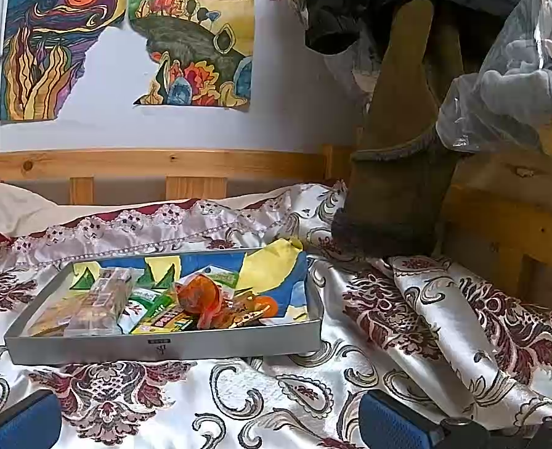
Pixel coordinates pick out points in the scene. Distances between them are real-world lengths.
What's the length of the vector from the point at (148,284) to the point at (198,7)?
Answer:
Around 60.2 cm, point to point.
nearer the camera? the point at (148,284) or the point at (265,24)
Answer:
The point at (148,284) is in front.
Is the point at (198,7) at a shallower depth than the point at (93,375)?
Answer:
No.
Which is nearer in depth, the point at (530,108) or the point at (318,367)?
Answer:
The point at (530,108) is nearer.
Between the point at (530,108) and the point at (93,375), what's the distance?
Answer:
Looks like 48.6 cm.
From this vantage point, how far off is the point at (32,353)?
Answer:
Roughly 44.9 cm.
